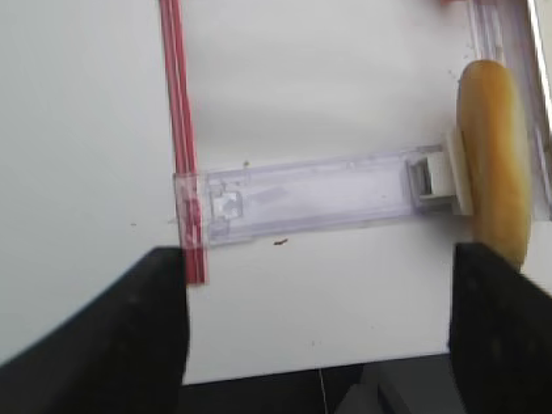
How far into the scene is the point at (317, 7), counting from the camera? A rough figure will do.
34 centimetres.
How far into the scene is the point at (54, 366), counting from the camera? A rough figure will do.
8 centimetres.
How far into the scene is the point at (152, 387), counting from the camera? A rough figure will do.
10 centimetres.
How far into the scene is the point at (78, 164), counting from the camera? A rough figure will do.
34 centimetres.
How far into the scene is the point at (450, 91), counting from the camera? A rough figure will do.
33 centimetres.
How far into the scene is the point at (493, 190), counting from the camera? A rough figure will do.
25 centimetres.
